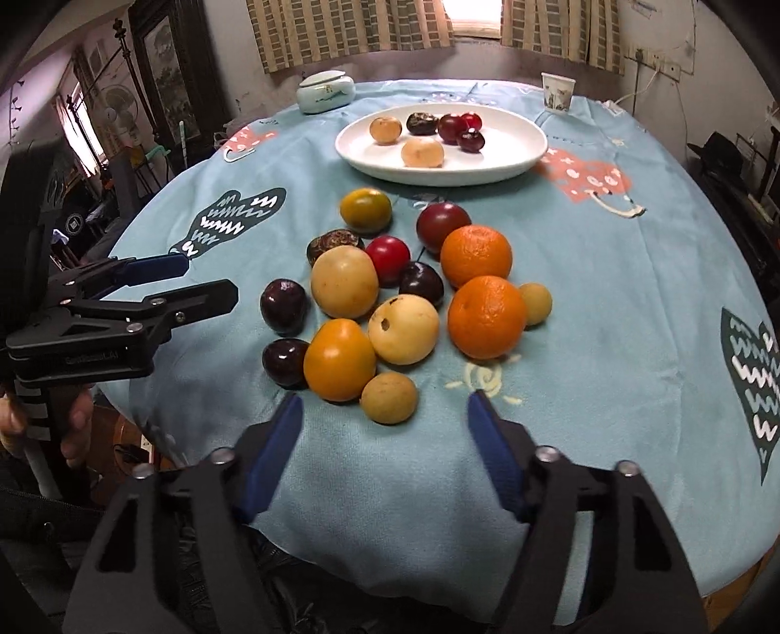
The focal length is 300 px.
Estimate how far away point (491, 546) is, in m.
0.100
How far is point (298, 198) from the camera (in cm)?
30.0
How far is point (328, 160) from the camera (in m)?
0.350
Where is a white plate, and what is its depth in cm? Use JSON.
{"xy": [516, 144], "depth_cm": 30.2}
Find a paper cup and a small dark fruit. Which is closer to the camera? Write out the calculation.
Paper cup: pixel (559, 89), depth ≈ 37.1 cm
Small dark fruit: pixel (282, 355), depth ≈ 15.3 cm
Depths: 15.3 < 37.1
Answer: small dark fruit
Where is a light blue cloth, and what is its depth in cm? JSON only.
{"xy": [624, 373], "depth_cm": 13.8}
